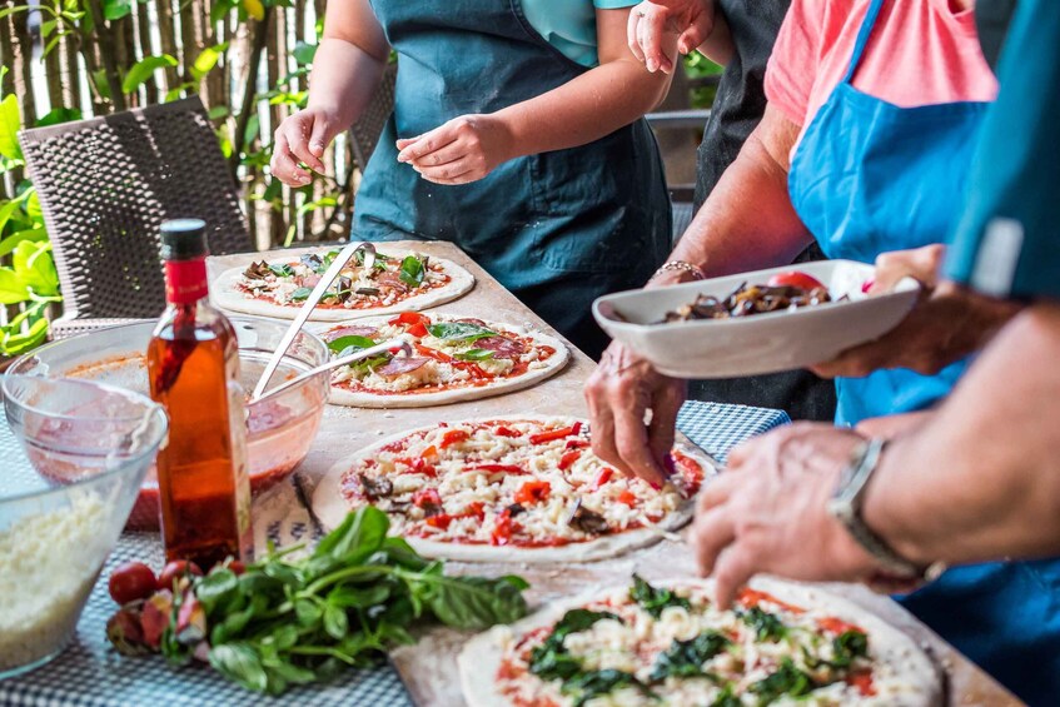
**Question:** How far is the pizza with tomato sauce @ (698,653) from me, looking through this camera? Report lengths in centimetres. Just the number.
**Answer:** 118.7

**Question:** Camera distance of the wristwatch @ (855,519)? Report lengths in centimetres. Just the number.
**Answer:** 100.4

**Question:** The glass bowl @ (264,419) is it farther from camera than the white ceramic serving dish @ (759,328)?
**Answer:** Yep

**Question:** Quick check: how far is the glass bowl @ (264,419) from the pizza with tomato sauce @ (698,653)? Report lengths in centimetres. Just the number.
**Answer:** 43.0

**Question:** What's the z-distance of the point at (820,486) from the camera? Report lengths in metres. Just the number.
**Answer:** 1.025

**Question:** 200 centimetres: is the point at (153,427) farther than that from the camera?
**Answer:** Nope

